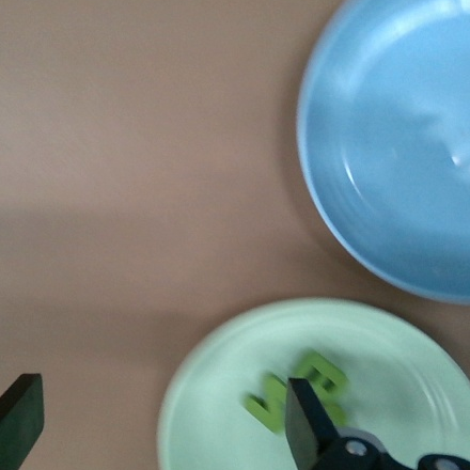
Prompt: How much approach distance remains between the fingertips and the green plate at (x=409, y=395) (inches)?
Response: 3 inches.

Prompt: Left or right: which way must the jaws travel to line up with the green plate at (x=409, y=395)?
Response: Right.

